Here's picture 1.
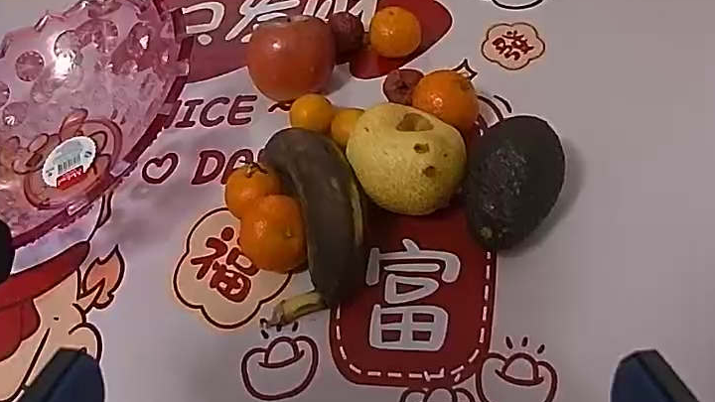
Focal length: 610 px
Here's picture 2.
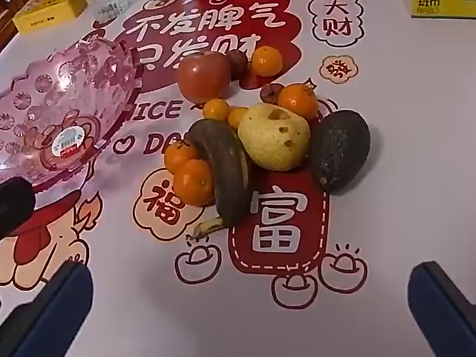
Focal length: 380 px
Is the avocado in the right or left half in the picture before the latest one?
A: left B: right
B: right
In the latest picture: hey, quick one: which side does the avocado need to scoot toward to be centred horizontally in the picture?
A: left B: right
A: left
